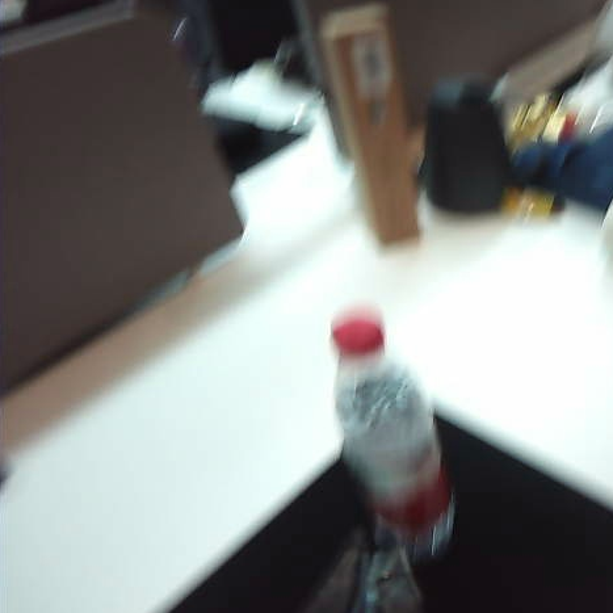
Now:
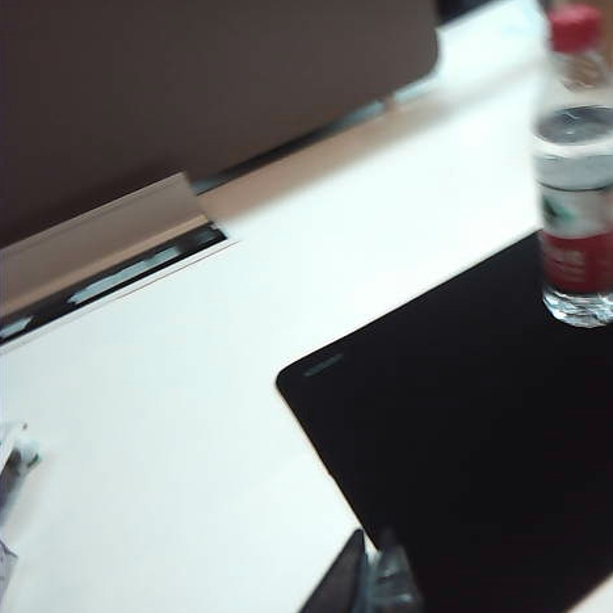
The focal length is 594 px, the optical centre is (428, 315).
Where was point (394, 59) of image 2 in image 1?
[194, 233]
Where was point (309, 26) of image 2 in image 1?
[87, 221]
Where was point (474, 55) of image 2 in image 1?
[283, 204]
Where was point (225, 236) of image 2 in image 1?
[6, 475]
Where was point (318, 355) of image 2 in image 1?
out of view
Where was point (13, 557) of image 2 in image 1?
out of view
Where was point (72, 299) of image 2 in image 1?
out of view
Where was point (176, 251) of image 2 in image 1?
out of view
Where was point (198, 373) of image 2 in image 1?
out of view
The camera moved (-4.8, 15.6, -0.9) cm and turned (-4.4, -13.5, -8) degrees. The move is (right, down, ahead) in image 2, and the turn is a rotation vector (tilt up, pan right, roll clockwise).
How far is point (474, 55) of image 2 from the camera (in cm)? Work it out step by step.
Same point in image 1: (283, 204)
Lens distortion: small
Corrected for the turn = (283, 204) rotated by (4.4, 13.5, 8) degrees = (444, 150)
Shift in y = 150 - 55 = 95 px
Pixels from centre = 150 - 315 = -165 px
Depth = (focal length × move down - pixels from centre × move ahead) / shift = (594 × 15.6 - (-165) × (-0.9)) / 95 = (9266.4 - 148.5) / 95 = 9117.9 / 95 = 96.0 cm
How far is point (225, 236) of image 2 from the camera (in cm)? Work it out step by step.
Same point in image 1: (6, 475)
Lens distortion: small
Corrected for the turn = (6, 475) rotated by (4.4, 13.5, 8) degrees = (181, 368)
Shift in y = 368 - 236 = 132 px
Pixels from centre = 368 - 315 = 53 px
Depth = (focal length × move down - pixels from centre × move ahead) / shift = (594 × 15.6 - 53 × (-0.9)) / 132 = (9266.4 - (-47.7)) / 132 = 9314.1 / 132 = 70.6 cm
